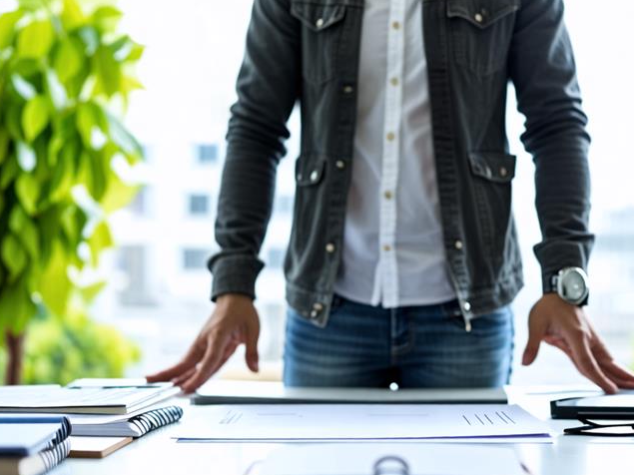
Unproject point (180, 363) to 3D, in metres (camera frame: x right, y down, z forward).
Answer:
(-0.20, 0.18, 1.32)

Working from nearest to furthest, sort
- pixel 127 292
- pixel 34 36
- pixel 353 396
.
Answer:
pixel 353 396
pixel 34 36
pixel 127 292

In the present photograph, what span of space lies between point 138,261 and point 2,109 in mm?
1173

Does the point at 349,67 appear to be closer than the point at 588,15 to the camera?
Yes

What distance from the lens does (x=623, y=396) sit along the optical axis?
1140 mm

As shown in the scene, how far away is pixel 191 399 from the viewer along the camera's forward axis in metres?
1.25

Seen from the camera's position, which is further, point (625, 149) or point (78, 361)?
point (78, 361)

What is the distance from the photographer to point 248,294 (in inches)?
54.5

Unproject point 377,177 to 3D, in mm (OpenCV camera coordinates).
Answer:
(100, -99, 1473)

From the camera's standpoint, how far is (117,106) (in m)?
2.86

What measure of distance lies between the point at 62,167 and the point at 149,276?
111cm

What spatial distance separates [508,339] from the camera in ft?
4.84

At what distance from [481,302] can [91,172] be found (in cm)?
164

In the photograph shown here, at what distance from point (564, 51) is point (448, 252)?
40 centimetres

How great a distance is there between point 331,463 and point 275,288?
2624 millimetres

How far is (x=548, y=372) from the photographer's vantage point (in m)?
3.13

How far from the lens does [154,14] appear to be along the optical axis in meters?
3.29

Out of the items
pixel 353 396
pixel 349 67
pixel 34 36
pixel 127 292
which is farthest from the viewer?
pixel 127 292

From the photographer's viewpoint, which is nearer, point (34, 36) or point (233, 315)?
point (233, 315)

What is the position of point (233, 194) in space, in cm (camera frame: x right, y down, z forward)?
(-14, -7, 148)

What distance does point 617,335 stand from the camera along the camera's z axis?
4.17m

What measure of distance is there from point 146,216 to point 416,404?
256 centimetres

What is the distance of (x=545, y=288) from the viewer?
1.33 metres
